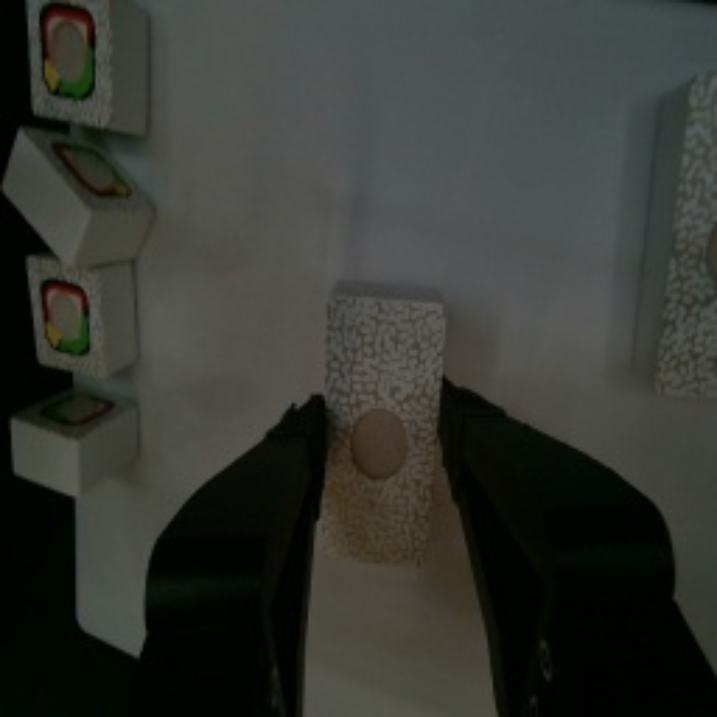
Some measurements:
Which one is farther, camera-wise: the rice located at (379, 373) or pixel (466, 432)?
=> The rice located at (379, 373)
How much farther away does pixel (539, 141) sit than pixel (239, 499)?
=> 71 millimeters
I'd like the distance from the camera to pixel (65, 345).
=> 195 millimeters
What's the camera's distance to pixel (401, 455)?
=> 138 millimeters
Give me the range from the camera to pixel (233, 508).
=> 81 millimeters
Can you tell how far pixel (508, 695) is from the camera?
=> 99 millimeters
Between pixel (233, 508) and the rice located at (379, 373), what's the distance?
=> 62 millimeters
